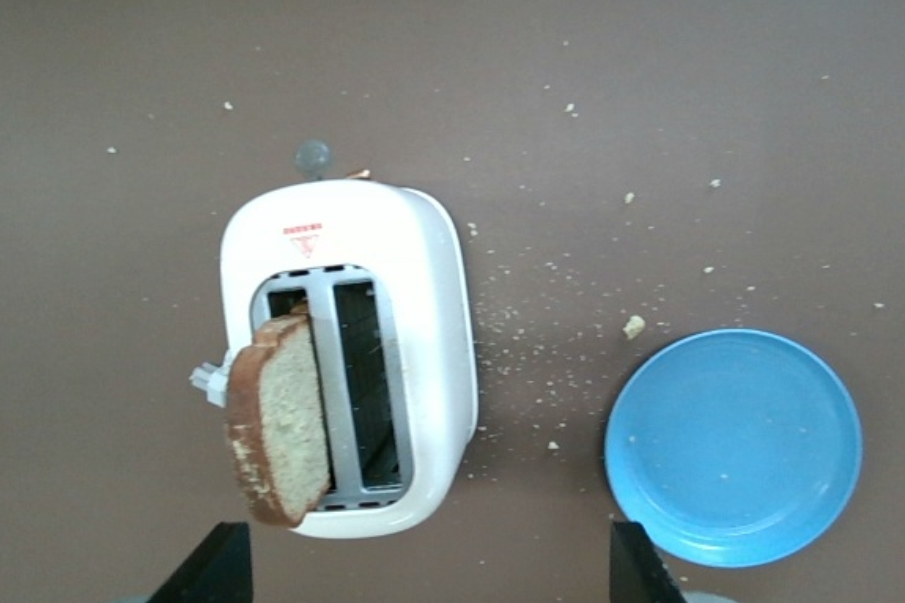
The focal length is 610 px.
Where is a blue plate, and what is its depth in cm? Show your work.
Location: (734, 432)
Opposite edges: (606, 447), (861, 447)
Span in the image = 861 − 606 = 255 px
Real span ≈ 19.7 cm
Depth = focal length × real span ÷ span in the image = 610 × 19.7 ÷ 255 = 47.1 cm
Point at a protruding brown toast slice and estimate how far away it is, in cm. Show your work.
Location: (274, 400)
Opposite edges: (263, 326), (288, 526)
Span in the image = √((288 − 263)² + (526 − 326)²) = 202 px
Real span ≈ 10.7 cm
Depth = focal length × real span ÷ span in the image = 610 × 10.7 ÷ 202 = 32.3 cm
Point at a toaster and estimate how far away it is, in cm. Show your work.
Location: (365, 251)
Opposite edges: (316, 181), (348, 537)
Span in the image = √((348 − 316)² + (537 − 181)²) = 357 px
Real span ≈ 21.8 cm
Depth = focal length × real span ÷ span in the image = 610 × 21.8 ÷ 357 = 37.2 cm
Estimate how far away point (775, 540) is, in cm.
49.6
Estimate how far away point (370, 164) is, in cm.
50.9
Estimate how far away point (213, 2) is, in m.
0.506
